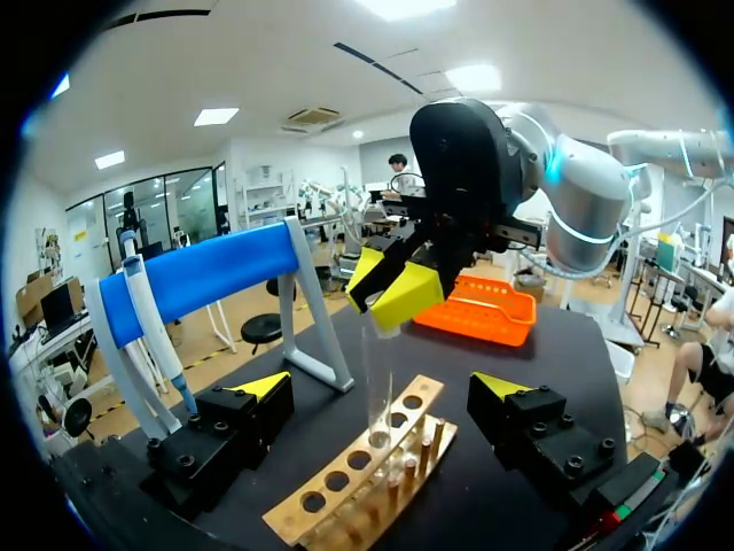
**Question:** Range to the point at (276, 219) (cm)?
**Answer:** Estimated at 446.9 centimetres.

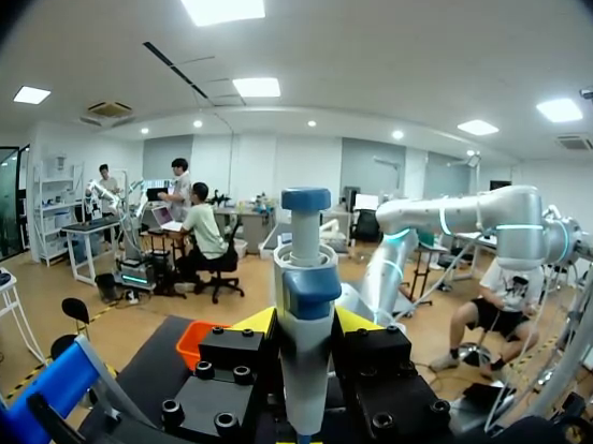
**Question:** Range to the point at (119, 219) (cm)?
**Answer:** Estimated at 215.9 centimetres.

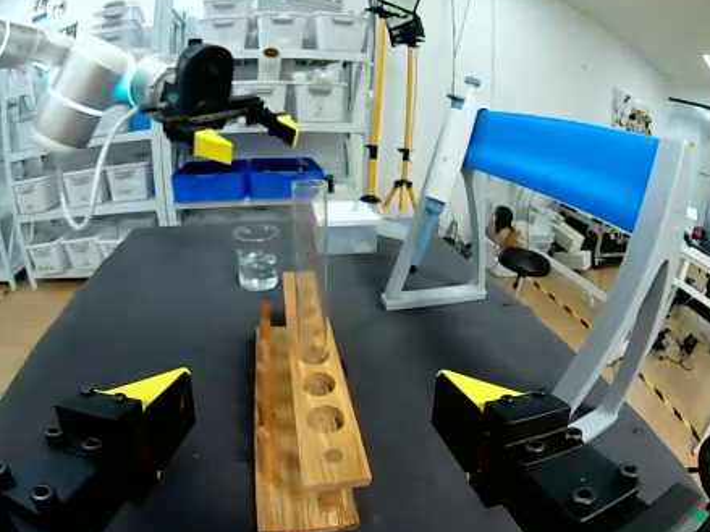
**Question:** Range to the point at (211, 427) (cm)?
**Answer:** Estimated at 25.8 centimetres.

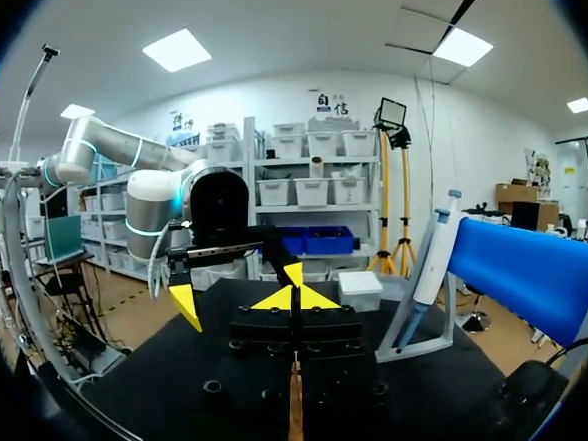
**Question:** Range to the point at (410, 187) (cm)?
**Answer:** Estimated at 217.2 centimetres.

